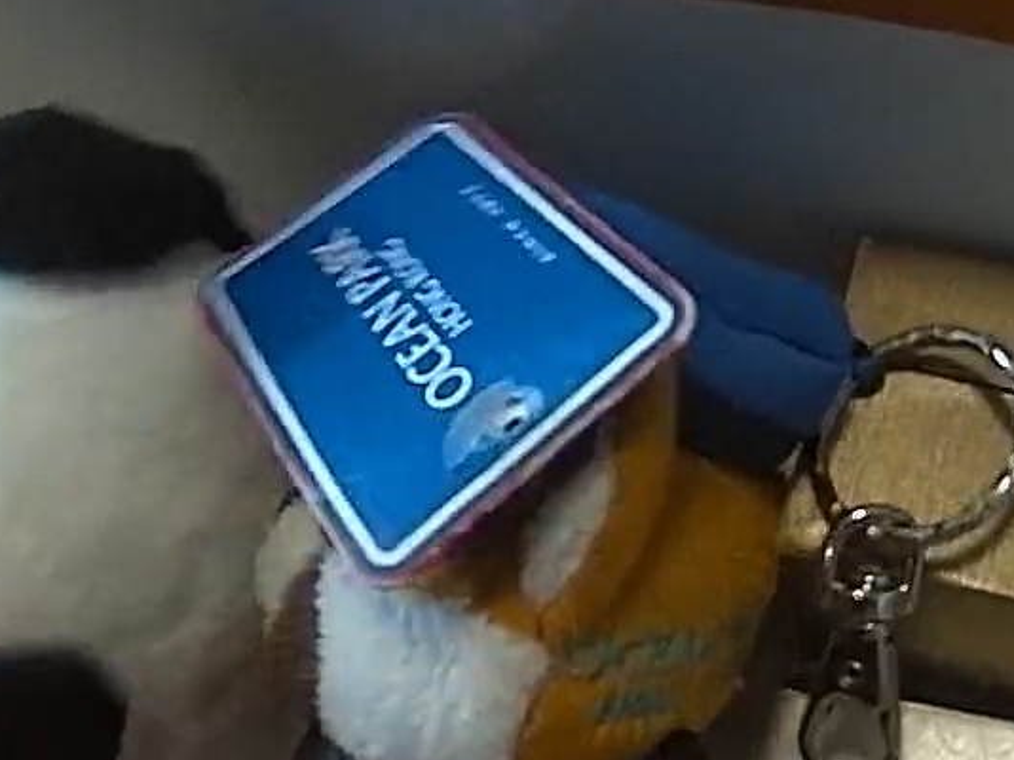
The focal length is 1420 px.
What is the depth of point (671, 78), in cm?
16.2
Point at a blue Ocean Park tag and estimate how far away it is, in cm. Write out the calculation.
Position in the image: (443, 320)
Edge pixels: (281, 449), (577, 211)
Size in the image = sqrt((577 - 281)**2 + (449 - 211)**2) = 380 px
Actual size ~ 3.5 cm
Depth = focal length * actual size / size in the image = 1420 * 3.5 / 380 = 13.1 cm
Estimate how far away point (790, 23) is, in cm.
14.8
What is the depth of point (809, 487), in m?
0.163
